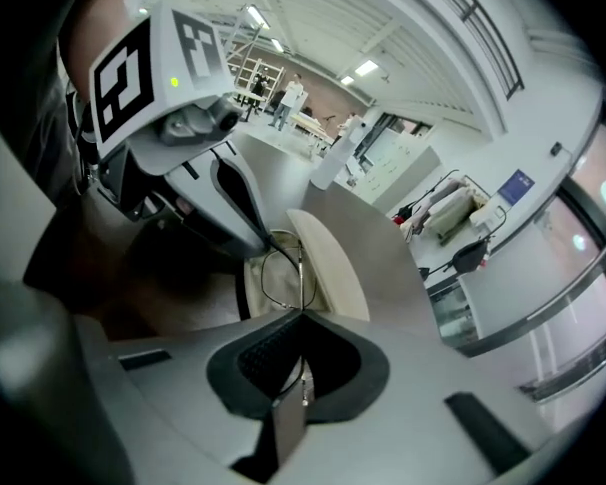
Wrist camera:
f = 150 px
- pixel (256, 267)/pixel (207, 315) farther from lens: pixel (256, 267)
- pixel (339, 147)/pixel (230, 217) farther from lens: pixel (339, 147)
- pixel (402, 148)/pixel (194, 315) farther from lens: pixel (402, 148)
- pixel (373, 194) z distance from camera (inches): 101
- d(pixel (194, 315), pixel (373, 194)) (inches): 117
